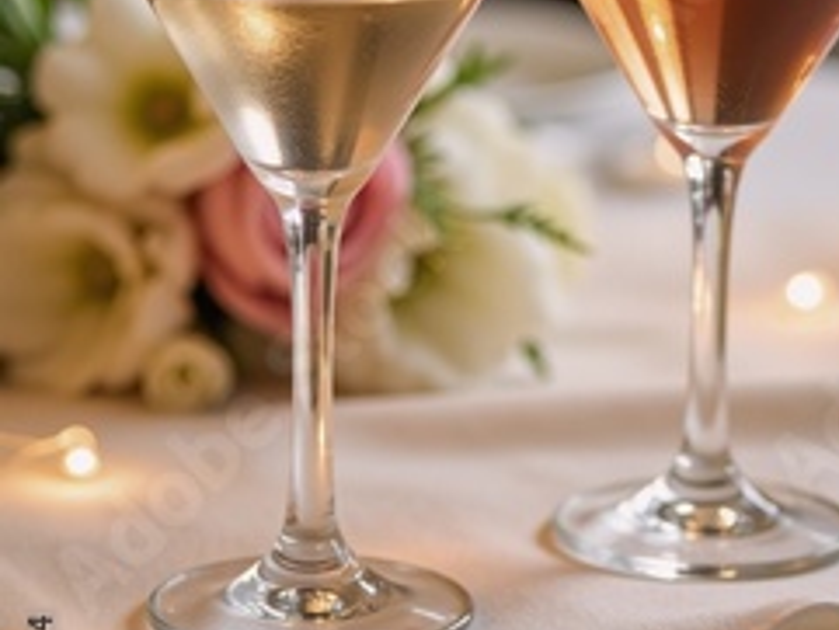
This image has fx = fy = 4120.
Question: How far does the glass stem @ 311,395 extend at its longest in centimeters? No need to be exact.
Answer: 8

